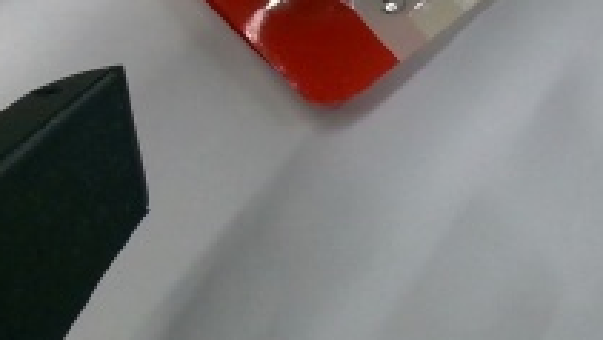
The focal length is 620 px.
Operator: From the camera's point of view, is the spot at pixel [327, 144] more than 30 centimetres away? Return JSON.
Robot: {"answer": false}
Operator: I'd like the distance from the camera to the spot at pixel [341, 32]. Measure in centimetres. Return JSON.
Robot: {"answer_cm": 13.1}
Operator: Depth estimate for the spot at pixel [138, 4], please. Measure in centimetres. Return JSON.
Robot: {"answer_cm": 15.2}
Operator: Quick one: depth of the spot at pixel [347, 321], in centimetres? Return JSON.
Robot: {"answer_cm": 12.2}
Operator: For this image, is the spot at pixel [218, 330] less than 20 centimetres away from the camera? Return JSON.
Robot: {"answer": true}
